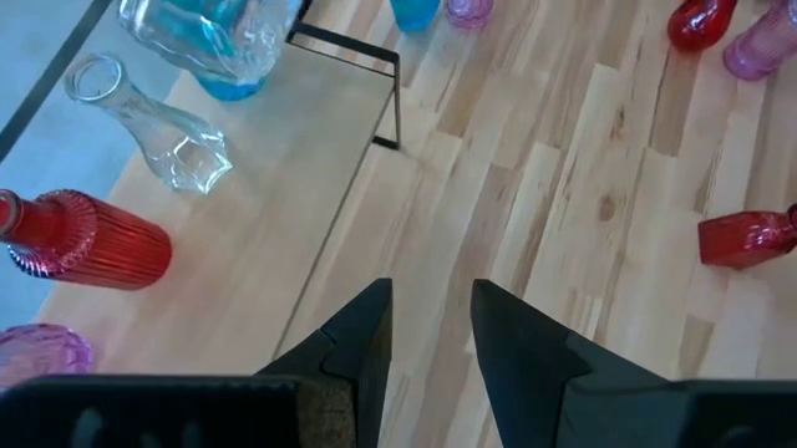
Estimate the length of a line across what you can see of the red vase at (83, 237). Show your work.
Actual span ≈ 5.8 cm
Edge pixels: (77, 283), (89, 196)
Apparent span = √((89 − 77)² + (283 − 196)²) = 88 px
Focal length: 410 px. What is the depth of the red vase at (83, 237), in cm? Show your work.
Depth = focal length × actual span ÷ apparent span = 410 × 5.8 ÷ 88 = 27.0 cm
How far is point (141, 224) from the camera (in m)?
0.31
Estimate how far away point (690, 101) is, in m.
0.53
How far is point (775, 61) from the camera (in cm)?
51.0
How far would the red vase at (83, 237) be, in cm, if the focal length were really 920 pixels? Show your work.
Depth = focal length × actual span ÷ apparent span = 920 × 5.8 ÷ 88 = 60.6 cm
